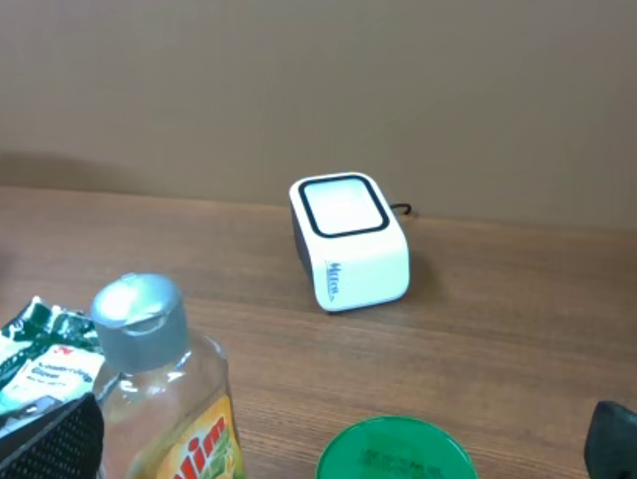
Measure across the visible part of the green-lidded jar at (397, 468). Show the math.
True span ≈ 6.4 cm
Opposite edges: (316, 468), (474, 468)
Span in pixels = 474 - 316 = 158 px
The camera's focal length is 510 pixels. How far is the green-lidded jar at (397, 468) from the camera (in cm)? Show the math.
Distance from the camera = focal length · true span / span in pixels = 510 · 6.4 / 158 = 20.7 cm
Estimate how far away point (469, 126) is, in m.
0.577
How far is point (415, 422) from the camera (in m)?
0.225
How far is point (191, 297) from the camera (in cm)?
48.2
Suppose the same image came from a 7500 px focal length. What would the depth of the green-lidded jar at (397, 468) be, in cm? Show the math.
Distance from the camera = focal length · true span / span in pixels = 7500 · 6.4 / 158 = 303.8 cm
